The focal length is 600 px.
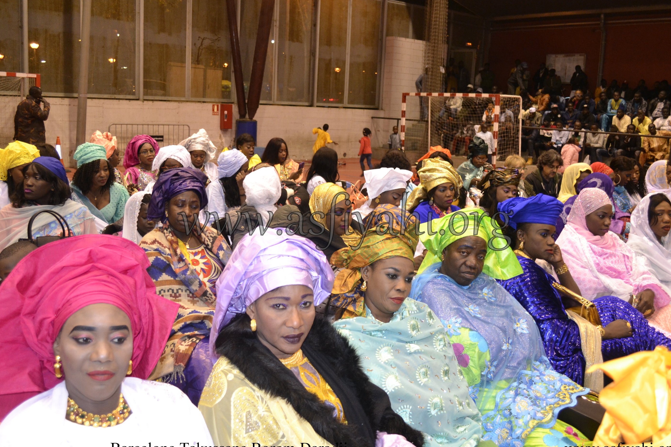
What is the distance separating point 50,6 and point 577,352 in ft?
40.7

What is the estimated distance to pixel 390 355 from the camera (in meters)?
2.57

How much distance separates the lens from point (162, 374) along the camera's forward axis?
2655 mm

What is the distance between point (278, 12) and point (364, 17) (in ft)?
9.70

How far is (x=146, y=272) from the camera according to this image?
6.02 ft

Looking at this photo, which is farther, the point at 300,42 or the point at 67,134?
the point at 300,42

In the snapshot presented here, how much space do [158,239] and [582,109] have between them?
1462 cm

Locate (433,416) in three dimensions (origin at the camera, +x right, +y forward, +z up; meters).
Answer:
(0.40, 2.49, -0.79)

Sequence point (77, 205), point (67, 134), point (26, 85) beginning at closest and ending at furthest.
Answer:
point (77, 205)
point (26, 85)
point (67, 134)

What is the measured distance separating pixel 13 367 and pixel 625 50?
2030 cm

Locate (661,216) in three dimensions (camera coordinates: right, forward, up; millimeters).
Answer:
(2695, 5028, 56)

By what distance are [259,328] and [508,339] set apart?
152 centimetres

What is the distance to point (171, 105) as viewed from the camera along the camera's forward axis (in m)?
14.1

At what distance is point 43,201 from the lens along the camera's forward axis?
13.6 ft

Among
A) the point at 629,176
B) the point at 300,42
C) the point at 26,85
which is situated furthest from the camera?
the point at 300,42

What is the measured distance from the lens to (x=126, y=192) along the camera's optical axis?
5.41 meters

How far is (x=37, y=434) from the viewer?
1.59 m

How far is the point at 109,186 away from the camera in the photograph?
17.2ft

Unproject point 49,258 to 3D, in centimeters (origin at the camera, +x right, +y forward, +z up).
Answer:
(-82, 172, -10)

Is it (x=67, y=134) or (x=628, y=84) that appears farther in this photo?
(x=628, y=84)

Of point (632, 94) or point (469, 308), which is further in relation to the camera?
point (632, 94)

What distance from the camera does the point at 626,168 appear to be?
7.28 meters

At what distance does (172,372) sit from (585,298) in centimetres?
267
